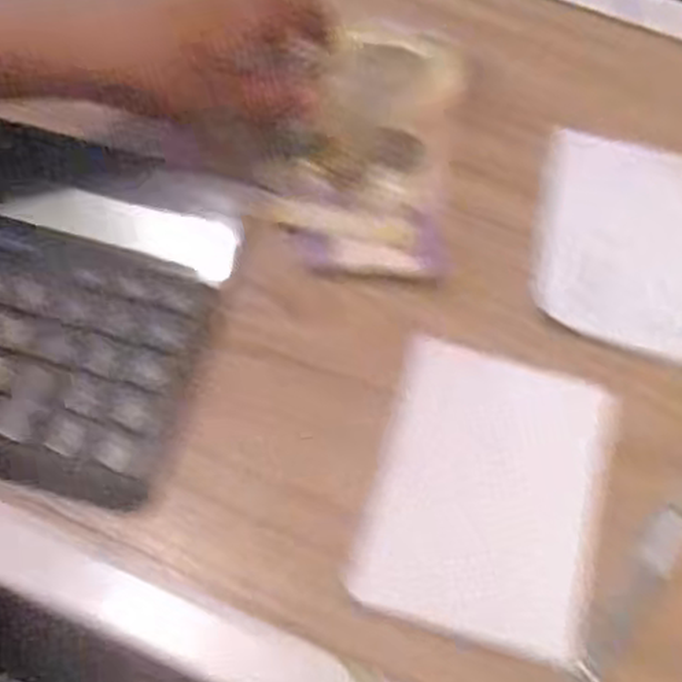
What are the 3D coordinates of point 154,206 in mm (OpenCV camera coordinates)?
(-86, -62, 414)

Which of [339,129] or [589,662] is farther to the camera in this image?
[339,129]

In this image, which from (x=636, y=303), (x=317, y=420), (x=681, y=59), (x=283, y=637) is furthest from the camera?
(x=681, y=59)

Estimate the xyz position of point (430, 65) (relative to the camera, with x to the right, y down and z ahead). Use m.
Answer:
(0.045, -0.141, 0.479)

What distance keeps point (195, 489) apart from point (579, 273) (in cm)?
20.8

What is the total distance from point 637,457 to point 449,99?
203 millimetres

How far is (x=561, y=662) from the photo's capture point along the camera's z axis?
1.134 feet

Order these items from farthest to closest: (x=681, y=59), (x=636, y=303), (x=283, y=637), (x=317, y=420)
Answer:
(x=681, y=59)
(x=636, y=303)
(x=317, y=420)
(x=283, y=637)

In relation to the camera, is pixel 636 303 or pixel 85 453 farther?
pixel 636 303

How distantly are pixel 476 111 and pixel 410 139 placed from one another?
0.038 m

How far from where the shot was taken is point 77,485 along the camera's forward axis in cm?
35.6

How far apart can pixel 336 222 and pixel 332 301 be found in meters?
0.042

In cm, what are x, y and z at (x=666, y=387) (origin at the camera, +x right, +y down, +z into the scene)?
(14.4, 2.1, 41.2)

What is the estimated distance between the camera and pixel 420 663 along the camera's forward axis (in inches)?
13.44

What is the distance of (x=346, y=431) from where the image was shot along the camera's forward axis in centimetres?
38.8

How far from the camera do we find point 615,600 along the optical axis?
36.1cm

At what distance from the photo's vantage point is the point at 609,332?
1.396 feet

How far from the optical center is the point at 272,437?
15.02 inches

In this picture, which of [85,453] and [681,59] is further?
[681,59]

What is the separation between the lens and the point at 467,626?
35.0 cm

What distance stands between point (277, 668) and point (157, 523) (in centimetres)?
7.4

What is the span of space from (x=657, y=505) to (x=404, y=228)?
16.8 cm

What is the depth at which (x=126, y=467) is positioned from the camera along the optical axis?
1.166ft
